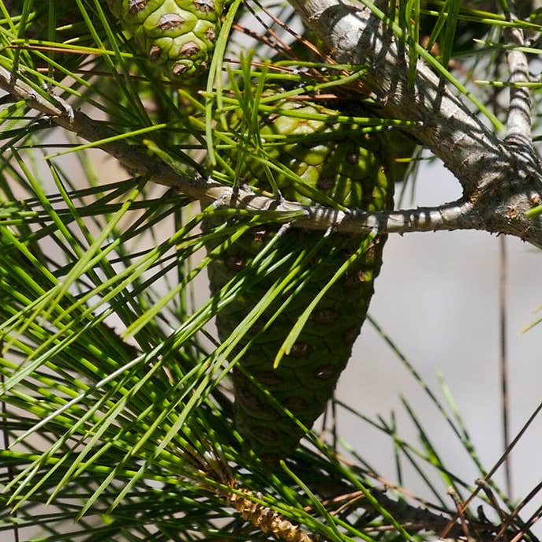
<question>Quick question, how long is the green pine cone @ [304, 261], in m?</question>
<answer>Best guess, 0.097 meters.</answer>
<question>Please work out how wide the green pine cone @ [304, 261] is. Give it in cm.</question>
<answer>4.5 centimeters</answer>
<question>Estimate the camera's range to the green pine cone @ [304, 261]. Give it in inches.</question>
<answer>15.9 inches.</answer>
